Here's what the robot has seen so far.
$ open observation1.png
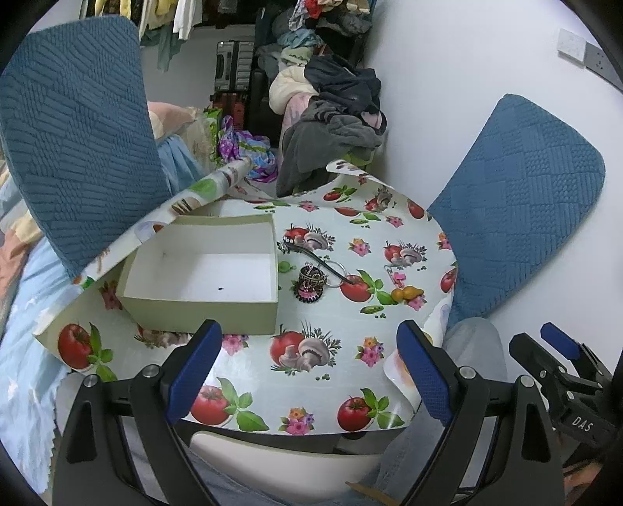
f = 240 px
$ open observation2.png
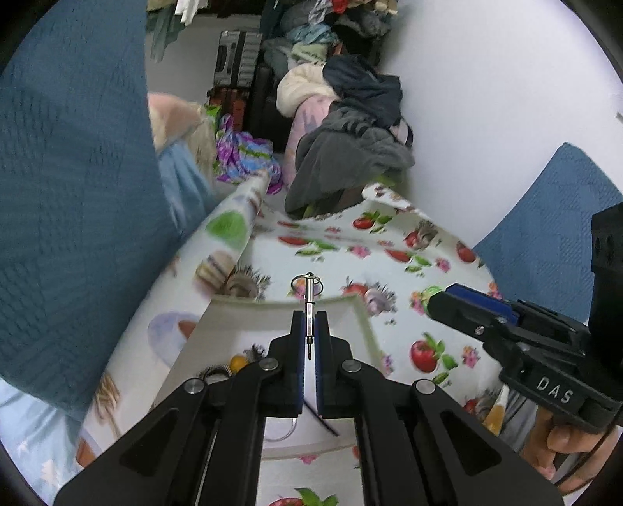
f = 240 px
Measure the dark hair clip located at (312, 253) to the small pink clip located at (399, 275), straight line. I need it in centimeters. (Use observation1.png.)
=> 20.1 centimeters
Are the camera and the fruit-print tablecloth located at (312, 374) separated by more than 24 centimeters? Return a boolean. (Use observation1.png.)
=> True
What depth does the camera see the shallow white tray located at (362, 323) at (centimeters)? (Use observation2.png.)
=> 27.7 centimeters
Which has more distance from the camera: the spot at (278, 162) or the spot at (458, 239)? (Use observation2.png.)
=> The spot at (278, 162)
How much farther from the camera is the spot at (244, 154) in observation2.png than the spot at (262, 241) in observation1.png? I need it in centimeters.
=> 76.4 centimeters
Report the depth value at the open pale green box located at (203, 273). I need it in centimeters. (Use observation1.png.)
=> 42.7 centimeters
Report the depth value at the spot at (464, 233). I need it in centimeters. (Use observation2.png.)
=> 67.7 centimeters
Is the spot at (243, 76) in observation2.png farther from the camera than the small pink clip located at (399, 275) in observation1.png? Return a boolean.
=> True
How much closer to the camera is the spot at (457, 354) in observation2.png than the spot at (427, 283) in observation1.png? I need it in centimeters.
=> 11.0 centimeters
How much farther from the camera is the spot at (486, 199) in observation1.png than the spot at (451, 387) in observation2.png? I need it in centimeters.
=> 9.2 centimeters
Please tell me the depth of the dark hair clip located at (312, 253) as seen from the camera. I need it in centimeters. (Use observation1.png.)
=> 49.0 centimeters
